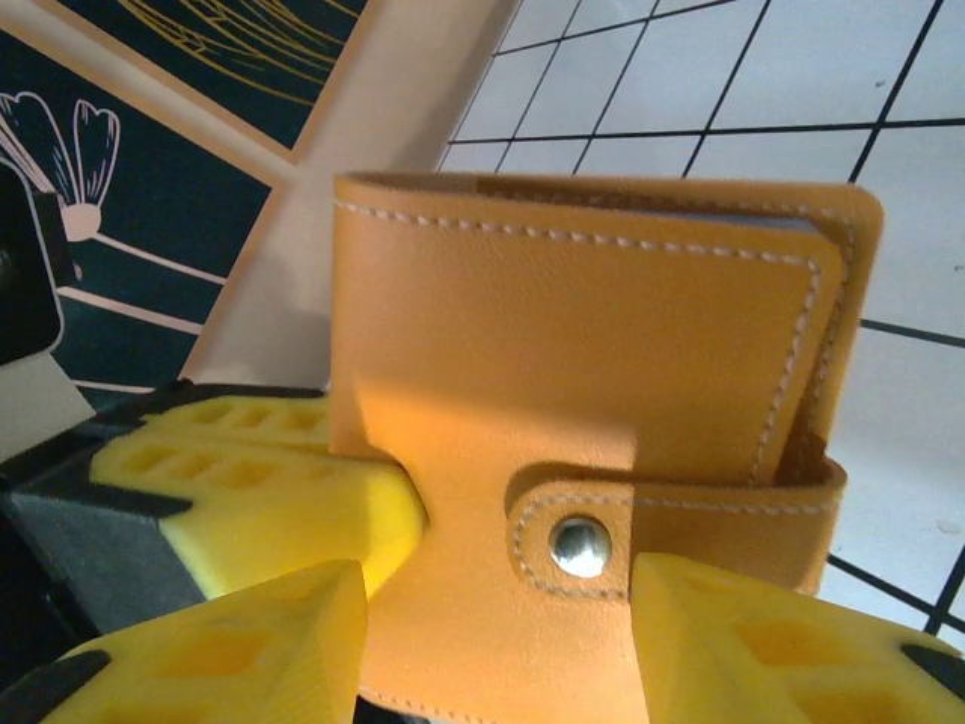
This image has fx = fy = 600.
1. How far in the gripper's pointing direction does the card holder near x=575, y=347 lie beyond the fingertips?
About 1.2 centimeters, forward only.
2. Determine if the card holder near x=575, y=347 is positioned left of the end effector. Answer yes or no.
no
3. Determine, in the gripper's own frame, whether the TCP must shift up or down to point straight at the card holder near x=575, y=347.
Move the gripper up.
